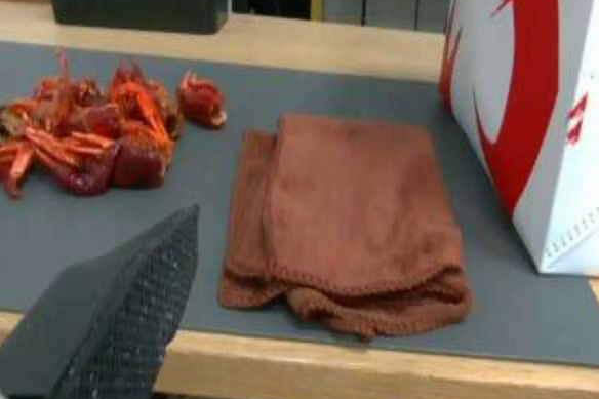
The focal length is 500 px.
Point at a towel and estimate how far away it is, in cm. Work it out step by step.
Pixel: (342, 228)
Opposite edges: (231, 210), (460, 242)
Apparent size = sqrt((460 - 231)**2 + (242 - 210)**2) = 231 px
Real size ~ 16.0 cm
Distance = focal length * real size / apparent size = 500 * 16.0 / 231 = 34.6 cm
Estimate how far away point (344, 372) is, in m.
0.286
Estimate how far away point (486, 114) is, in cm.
41.6
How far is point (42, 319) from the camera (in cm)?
8.0
